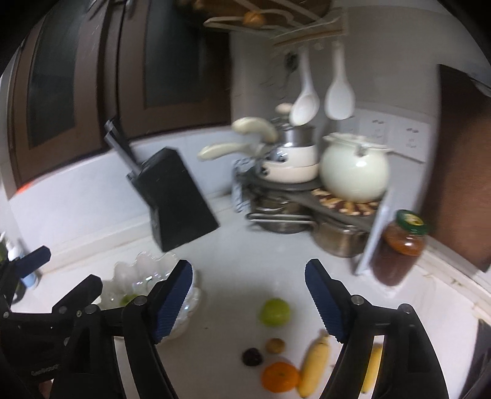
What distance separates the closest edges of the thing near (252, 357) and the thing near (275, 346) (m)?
0.014 meters.

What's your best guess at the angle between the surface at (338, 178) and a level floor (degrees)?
86 degrees.

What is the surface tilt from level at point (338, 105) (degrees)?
88 degrees.

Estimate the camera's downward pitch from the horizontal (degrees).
25 degrees.

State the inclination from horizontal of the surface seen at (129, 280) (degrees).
49 degrees.

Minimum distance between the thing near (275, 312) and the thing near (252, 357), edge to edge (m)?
0.046 meters.

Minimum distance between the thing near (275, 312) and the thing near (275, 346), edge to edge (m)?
0.024 meters.

